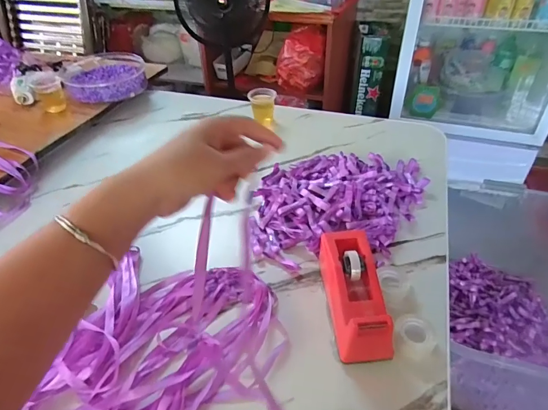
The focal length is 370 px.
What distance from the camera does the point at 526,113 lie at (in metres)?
1.54

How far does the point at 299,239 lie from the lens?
55.9cm

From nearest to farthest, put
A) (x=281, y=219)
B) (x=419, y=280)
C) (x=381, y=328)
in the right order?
(x=381, y=328)
(x=419, y=280)
(x=281, y=219)

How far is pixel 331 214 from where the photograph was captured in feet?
1.87

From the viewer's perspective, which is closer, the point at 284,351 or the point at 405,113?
the point at 284,351

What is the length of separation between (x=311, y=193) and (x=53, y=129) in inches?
26.90

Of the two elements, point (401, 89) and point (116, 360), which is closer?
point (116, 360)

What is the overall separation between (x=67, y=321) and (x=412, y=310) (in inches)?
15.37

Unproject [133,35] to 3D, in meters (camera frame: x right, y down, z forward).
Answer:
(-0.836, -1.010, 2.197)

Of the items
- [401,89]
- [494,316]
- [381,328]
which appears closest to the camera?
[381,328]

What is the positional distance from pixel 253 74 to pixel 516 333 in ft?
5.46

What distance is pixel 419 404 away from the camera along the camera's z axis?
0.39 meters

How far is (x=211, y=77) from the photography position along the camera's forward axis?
5.972ft

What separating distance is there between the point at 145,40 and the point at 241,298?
7.175ft

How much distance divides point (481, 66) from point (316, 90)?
683 millimetres

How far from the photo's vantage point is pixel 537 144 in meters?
1.50

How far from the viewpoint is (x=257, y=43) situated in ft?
6.67

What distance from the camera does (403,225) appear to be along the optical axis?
1.933 ft

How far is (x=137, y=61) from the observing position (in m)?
1.02

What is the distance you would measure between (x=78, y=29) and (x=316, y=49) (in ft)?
4.77

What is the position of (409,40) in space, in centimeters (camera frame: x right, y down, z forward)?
(53.2, -65.0, 145.8)

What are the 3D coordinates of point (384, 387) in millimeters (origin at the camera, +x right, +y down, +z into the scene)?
(121, 199, 403)

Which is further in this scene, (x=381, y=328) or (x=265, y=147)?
(x=381, y=328)
